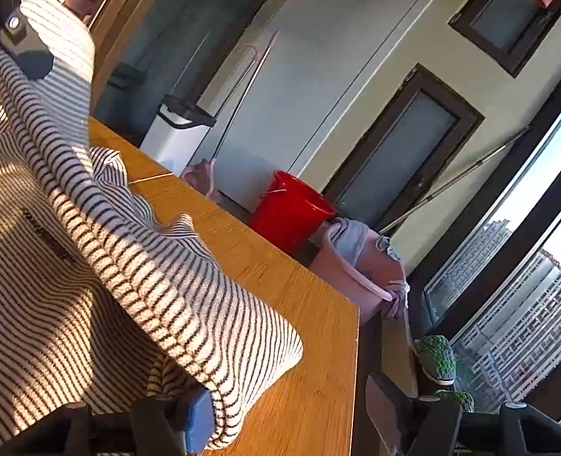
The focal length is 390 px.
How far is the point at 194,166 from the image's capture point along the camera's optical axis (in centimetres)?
191.3

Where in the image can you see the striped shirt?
(48, 235)

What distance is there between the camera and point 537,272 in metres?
1.041

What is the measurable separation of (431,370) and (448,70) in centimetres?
148.9

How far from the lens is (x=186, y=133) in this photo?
159.0 centimetres

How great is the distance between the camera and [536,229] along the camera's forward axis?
1.154m

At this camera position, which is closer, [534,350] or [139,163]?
[139,163]

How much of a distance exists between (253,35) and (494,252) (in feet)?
5.229

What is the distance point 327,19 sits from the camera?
1.841 m

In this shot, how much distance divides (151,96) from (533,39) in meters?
2.016

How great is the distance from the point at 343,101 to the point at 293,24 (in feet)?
1.639

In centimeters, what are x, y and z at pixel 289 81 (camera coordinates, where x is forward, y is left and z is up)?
(194.5, -3.9, 76.4)

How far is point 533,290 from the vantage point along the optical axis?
100.3 centimetres

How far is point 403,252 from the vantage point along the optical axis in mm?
1988

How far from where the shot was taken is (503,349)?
951 millimetres

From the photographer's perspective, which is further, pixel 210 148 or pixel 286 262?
pixel 210 148

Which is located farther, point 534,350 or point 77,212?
point 534,350

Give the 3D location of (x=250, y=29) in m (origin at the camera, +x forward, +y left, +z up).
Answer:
(1.937, 0.169, 1.081)
